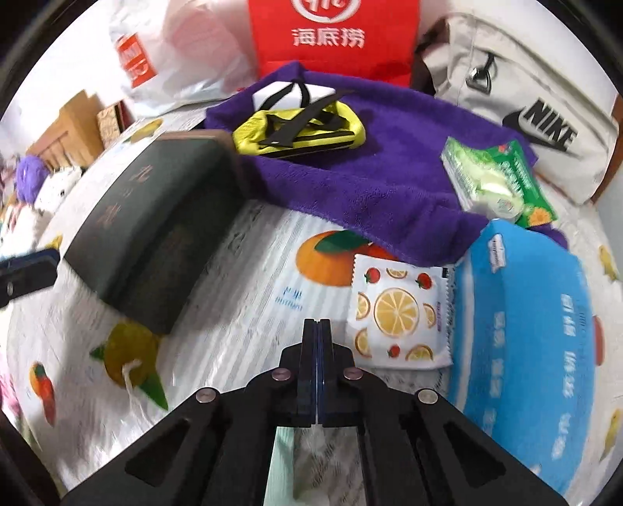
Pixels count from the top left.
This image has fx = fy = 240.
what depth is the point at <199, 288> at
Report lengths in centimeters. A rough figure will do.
14 cm.
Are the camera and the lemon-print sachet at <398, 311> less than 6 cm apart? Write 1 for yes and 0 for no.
0
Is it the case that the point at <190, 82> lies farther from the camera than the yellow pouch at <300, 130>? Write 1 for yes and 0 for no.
1
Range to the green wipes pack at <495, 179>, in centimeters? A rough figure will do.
13 cm.
